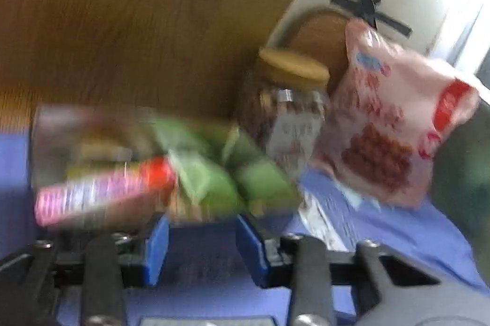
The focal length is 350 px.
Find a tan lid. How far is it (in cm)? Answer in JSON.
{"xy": [294, 69], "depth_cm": 36.7}
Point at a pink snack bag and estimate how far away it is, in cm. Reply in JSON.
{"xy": [391, 120], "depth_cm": 43.6}
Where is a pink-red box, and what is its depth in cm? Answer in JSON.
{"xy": [103, 191], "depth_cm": 20.2}
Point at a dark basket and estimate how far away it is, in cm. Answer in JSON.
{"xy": [43, 144], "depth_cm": 22.6}
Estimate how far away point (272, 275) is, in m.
0.095
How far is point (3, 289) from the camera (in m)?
0.065
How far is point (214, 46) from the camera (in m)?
0.400
